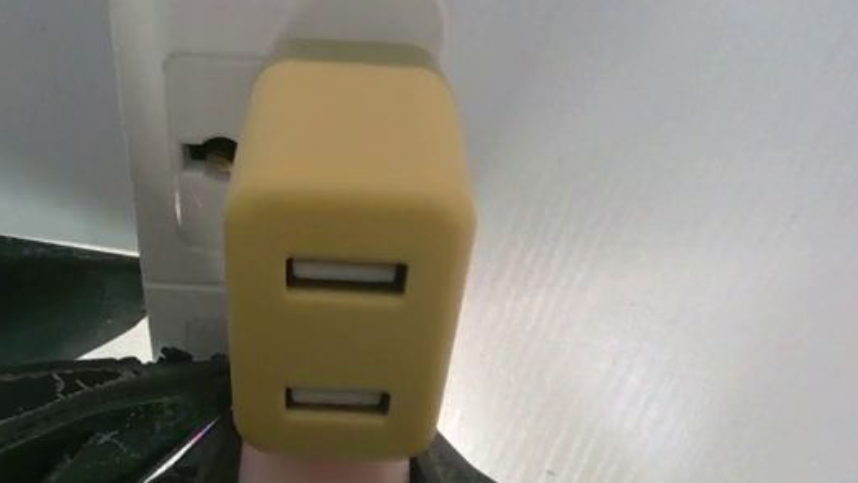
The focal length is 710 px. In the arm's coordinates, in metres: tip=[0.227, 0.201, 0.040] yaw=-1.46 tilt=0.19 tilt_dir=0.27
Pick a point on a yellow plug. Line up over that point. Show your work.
Yellow plug: pixel (349, 200)
Going straight down, the gripper lands at: (321, 419)
Error right in the picture: about 0.004 m
Error up in the picture: about 0.074 m
Picture right, in the arm's axes = (cos(yaw), sin(yaw)) = (cos(-1.46), sin(-1.46)) = (0.111, -0.994)
Picture up, in the arm's axes = (-sin(yaw), cos(yaw)) = (0.994, 0.111)
Move = error right * picture right + error up * picture up = 0.004 * (0.111, -0.994) + 0.074 * (0.994, 0.111) = (0.074, 0.004) m
New position = tip + move = (0.227, 0.201) + (0.074, 0.004) = (0.301, 0.205) m
Length of the move = sqrt(0.074^2 + 0.004^2) = 0.074 m
Lined up before the move (within 0.02 m)? 0.074 >= 0.02, so no
